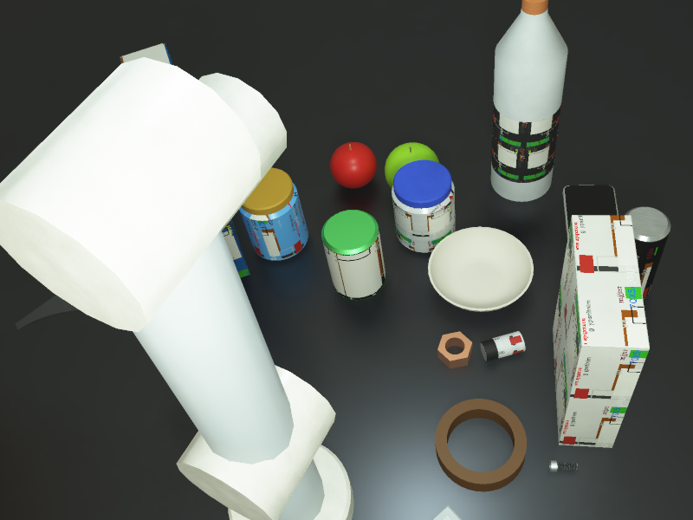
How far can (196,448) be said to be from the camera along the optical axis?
666 mm

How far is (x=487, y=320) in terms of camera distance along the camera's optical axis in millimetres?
969

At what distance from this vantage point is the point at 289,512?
2.490 feet

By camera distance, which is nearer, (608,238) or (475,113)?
(608,238)

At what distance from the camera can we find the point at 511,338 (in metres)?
0.92

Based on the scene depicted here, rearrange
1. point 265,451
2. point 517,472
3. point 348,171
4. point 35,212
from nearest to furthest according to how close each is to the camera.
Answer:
point 35,212, point 265,451, point 517,472, point 348,171

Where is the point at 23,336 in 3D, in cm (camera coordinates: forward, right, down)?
(105.2, -45.6, 10.8)

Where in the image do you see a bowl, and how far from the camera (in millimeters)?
(481,269), 1014 millimeters

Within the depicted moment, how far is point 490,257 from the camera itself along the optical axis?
3.351 ft

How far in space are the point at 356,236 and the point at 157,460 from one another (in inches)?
14.55

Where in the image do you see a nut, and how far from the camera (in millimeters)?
[455, 341], 945 millimeters

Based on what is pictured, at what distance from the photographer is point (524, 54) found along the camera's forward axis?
2.921 ft

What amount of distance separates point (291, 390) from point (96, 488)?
0.37 m

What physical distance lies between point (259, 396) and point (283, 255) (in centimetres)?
49.3

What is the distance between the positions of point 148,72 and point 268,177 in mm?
608

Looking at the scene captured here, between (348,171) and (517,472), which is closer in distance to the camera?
(517,472)

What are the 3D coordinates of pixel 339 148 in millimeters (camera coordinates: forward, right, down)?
(1111, -11, -166)

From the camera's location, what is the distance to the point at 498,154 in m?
1.03

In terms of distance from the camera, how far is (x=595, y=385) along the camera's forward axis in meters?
0.73
